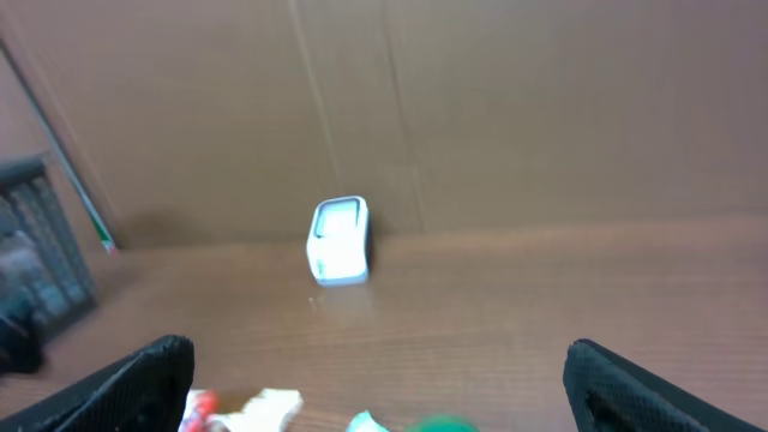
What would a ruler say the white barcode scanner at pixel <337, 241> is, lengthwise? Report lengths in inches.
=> It measures roughly 5.8 inches.
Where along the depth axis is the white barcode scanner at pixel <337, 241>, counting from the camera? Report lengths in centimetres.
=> The white barcode scanner at pixel <337, 241> sits about 58.6 centimetres away.
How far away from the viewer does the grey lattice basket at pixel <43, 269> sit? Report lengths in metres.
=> The grey lattice basket at pixel <43, 269> sits about 0.607 metres away.
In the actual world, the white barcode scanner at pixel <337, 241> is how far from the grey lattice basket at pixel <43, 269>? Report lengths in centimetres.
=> About 46.9 centimetres apart.
